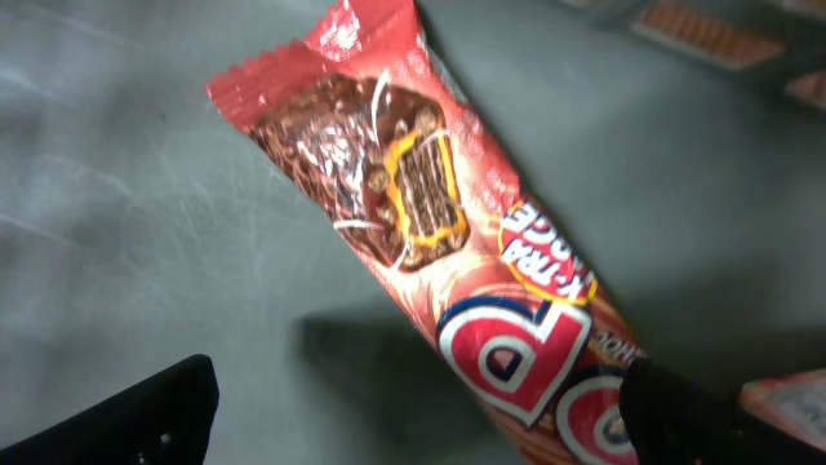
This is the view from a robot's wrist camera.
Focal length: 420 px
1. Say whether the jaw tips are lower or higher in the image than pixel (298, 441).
Higher
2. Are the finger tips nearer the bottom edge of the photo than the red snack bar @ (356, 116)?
Yes
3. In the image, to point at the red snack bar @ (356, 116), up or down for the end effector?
Up
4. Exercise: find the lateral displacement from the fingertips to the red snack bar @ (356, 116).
Left by 1.2 centimetres
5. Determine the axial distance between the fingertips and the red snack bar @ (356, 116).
2.6 centimetres
